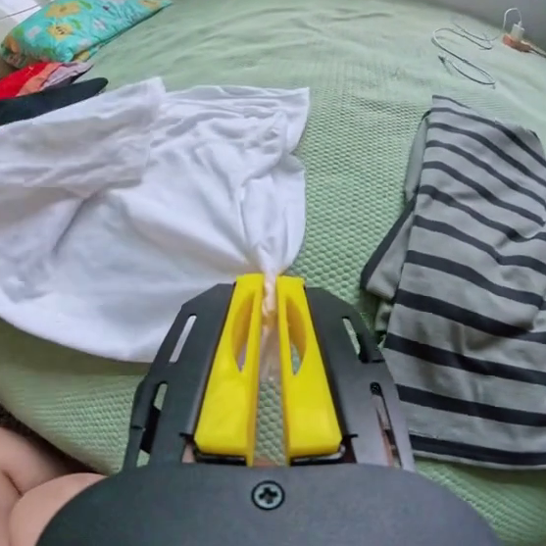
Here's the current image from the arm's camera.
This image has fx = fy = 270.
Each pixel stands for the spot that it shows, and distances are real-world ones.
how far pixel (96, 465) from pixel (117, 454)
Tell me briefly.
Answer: The real-world distance between pixel (96, 465) and pixel (117, 454) is approximately 4.2cm.
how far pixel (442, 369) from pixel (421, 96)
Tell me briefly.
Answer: The real-world distance between pixel (442, 369) and pixel (421, 96) is approximately 34.9cm.
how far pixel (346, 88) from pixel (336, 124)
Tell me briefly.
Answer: The real-world distance between pixel (346, 88) and pixel (336, 124) is approximately 8.4cm.
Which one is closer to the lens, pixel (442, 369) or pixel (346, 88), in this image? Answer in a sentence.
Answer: From the camera's viewpoint, the closer of pixel (442, 369) and pixel (346, 88) is pixel (442, 369).
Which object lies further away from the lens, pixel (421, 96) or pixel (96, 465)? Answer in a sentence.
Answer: Of pixel (421, 96) and pixel (96, 465), the more distant from the viewpoint is pixel (421, 96).
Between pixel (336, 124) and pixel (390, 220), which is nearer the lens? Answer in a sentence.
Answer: Looking at pixel (390, 220) and pixel (336, 124), the camera sits closer to pixel (390, 220).
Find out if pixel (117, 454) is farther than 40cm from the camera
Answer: No.
